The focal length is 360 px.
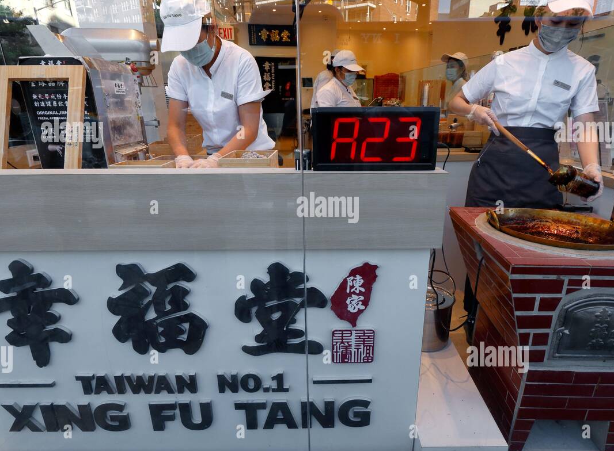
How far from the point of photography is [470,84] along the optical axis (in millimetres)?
2035

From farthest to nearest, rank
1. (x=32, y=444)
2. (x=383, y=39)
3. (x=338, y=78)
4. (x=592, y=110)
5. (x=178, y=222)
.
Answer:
(x=383, y=39) > (x=338, y=78) > (x=592, y=110) > (x=32, y=444) > (x=178, y=222)

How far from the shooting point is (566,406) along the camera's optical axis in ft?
4.56

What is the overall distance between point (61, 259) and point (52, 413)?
0.65m

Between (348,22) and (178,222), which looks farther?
(348,22)

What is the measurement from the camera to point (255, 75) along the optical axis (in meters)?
1.87

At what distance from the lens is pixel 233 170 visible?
1.20m

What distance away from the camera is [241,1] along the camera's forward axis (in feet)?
17.6

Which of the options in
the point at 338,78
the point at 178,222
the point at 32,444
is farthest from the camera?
the point at 338,78

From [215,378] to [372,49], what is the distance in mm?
5444

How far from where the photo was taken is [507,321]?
4.54 feet

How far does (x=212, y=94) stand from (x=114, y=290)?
1.10 meters

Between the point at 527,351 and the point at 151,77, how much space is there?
490 cm

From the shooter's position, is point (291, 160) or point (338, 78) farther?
point (338, 78)

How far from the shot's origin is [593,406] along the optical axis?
1.38 metres

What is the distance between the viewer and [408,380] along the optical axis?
1.37 metres

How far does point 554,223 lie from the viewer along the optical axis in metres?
1.61

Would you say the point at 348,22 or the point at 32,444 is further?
the point at 348,22

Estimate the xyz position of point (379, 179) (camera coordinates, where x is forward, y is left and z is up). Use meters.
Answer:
(1.16, -0.23, 0.15)

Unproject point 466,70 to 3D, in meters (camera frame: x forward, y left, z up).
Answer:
(3.91, -1.74, 1.69)

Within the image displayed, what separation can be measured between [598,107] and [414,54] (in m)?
3.99

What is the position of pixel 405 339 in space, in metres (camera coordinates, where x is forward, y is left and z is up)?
(1.33, -0.37, -0.42)

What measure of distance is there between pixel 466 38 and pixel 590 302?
4035 millimetres
